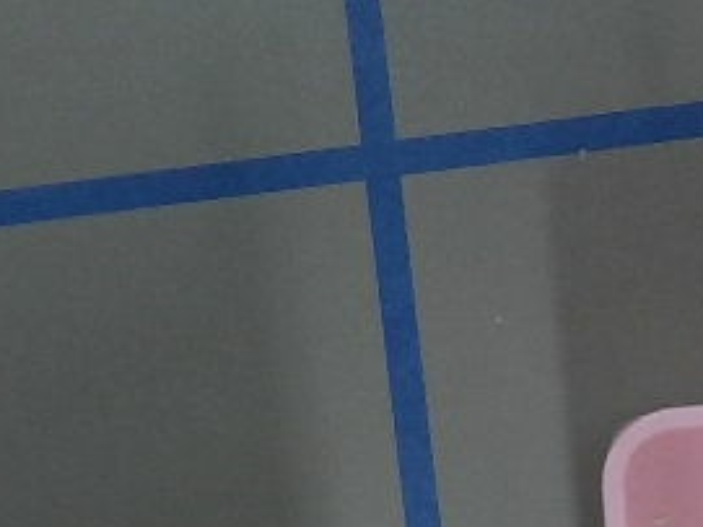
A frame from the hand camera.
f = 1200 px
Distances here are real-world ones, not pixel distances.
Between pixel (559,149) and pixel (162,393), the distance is 13.3 centimeters.
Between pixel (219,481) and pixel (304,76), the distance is 11.8 centimeters.
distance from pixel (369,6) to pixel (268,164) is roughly 5.3 centimeters
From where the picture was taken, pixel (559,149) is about 33.9 centimeters away.
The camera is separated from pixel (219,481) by 34.6 centimeters.
